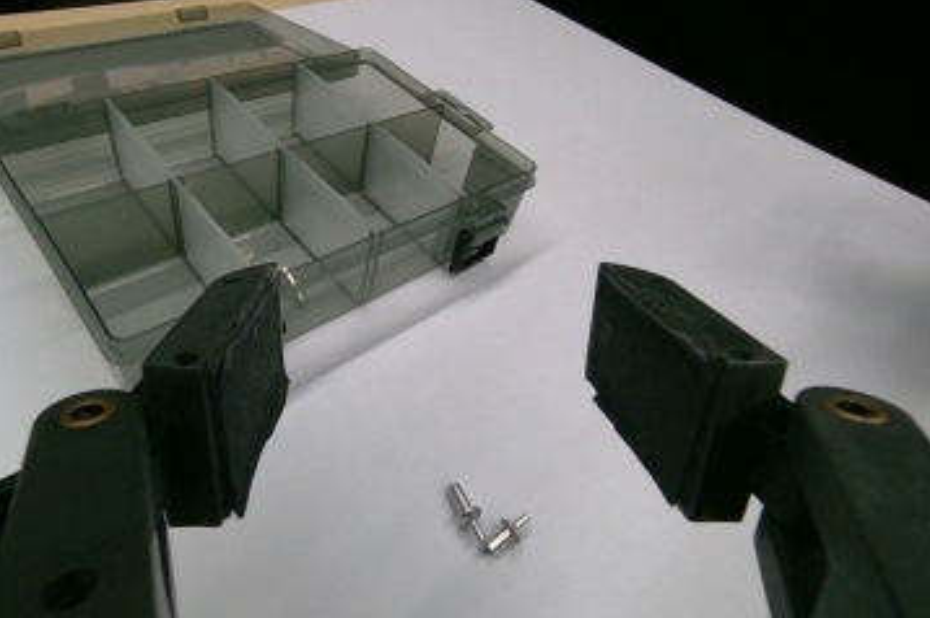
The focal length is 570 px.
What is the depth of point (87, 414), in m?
0.072
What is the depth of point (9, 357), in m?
0.196
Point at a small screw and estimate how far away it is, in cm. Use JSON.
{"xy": [468, 512], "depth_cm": 18.2}
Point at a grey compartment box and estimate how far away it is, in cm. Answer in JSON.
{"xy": [209, 144], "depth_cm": 28.6}
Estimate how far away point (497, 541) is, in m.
0.178
